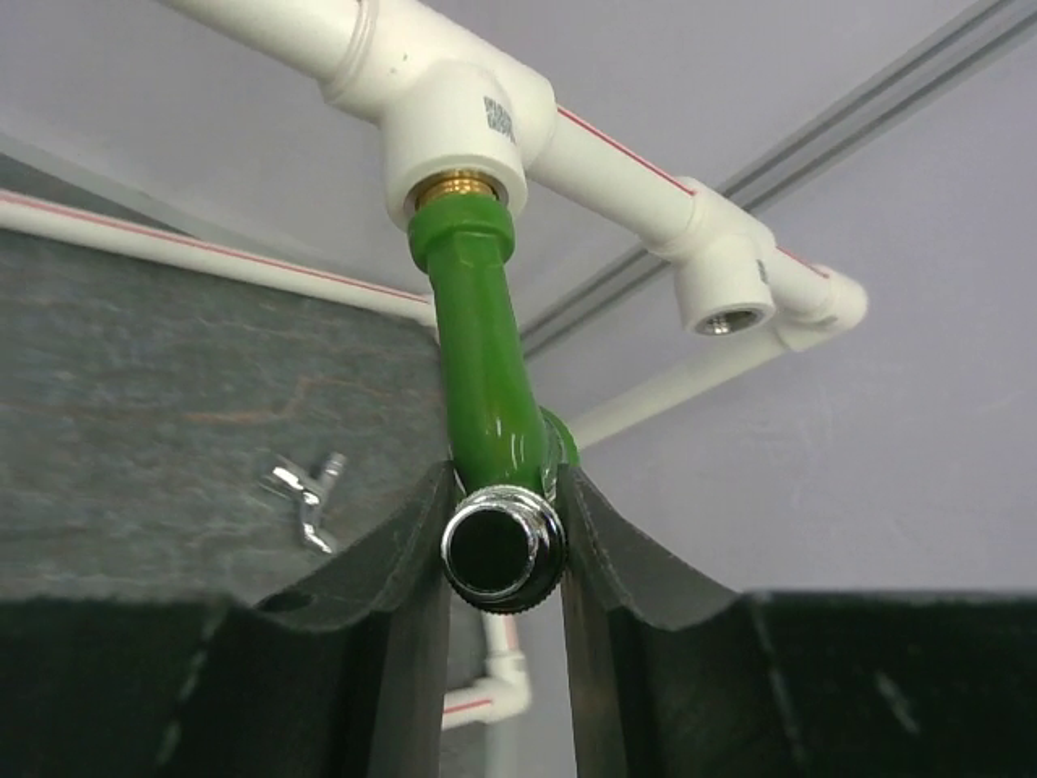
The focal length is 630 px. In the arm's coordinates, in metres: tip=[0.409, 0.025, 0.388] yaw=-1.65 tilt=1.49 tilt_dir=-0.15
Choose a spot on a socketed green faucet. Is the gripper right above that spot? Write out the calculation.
Socketed green faucet: pixel (482, 349)
Going straight down, the gripper lands at: (507, 478)
Error right in the image: about -0.016 m
Error up in the image: about 0.024 m
Image right, in the arm's axes = (cos(yaw), sin(yaw)) = (cos(-1.65), sin(-1.65)) = (-0.079, -0.997)
Image up, in the arm's axes = (-sin(yaw), cos(yaw)) = (0.997, -0.079)
Move = error right * image right + error up * image up = -0.016 * (-0.079, -0.997) + 0.024 * (0.997, -0.079) = (0.025, 0.014) m
New position = tip + move = (0.409, 0.025) + (0.025, 0.014) = (0.434, 0.039) m
Distance to move = sqrt(0.025^2 + 0.014^2) = 0.029 m
Lined up (within 0.02 m)? 0.029 >= 0.02, so no
